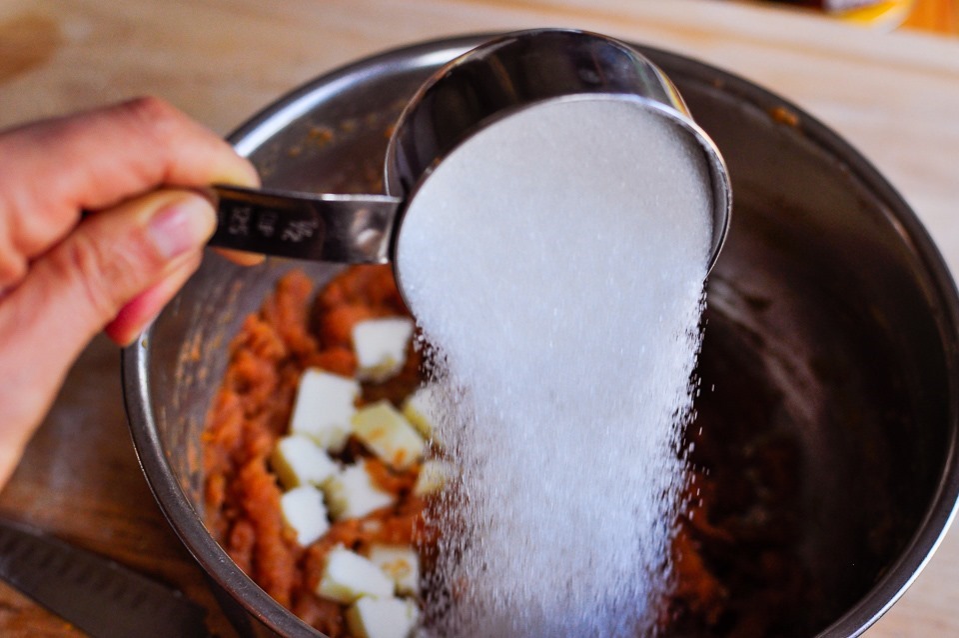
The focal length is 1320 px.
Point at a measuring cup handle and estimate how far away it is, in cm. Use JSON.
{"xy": [305, 223], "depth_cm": 28.2}
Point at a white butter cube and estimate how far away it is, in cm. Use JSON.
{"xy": [325, 408], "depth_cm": 40.2}
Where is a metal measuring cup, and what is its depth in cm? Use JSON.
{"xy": [446, 129], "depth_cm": 29.1}
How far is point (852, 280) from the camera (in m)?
0.381
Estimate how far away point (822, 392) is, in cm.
40.4
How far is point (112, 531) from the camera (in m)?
0.351
